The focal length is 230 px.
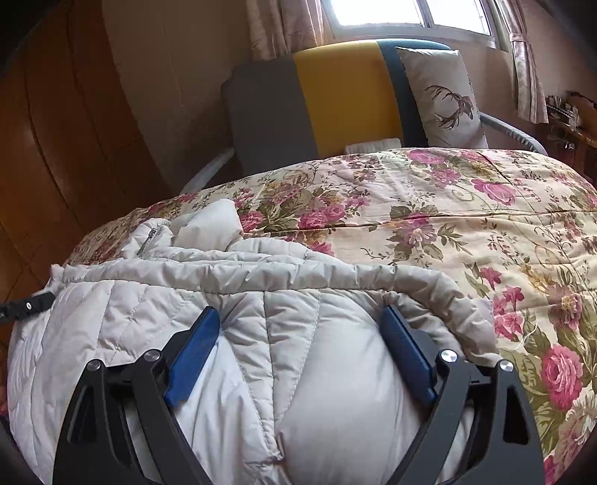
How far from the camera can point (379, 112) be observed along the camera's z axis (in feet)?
2.60

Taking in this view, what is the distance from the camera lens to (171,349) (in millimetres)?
73

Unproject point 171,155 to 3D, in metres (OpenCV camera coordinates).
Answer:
(-0.912, -0.663, 1.371)

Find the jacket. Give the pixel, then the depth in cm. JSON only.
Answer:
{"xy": [291, 335], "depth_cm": 11.3}

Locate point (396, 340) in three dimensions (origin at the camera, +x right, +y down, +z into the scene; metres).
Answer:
(0.045, 0.042, 0.093)

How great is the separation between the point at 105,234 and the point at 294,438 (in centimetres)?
81.7

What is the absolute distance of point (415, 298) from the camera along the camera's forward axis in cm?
12.0

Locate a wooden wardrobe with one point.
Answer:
(56, 130)

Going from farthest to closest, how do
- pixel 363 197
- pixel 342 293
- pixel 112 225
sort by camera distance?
1. pixel 112 225
2. pixel 363 197
3. pixel 342 293

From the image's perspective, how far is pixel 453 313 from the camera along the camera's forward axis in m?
0.10

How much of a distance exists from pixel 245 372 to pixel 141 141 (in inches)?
72.20

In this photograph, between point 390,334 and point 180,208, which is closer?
point 390,334

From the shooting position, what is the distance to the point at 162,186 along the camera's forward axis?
1517 millimetres

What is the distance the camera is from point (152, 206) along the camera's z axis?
0.52 meters

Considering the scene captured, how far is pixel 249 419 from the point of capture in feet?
0.24

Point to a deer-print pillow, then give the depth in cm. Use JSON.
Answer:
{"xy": [443, 97], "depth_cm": 60.0}

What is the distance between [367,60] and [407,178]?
0.81 metres

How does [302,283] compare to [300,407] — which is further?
[302,283]

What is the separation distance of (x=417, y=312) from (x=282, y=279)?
0.270 ft

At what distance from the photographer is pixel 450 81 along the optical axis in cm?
56.3

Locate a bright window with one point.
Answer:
[392, 14]
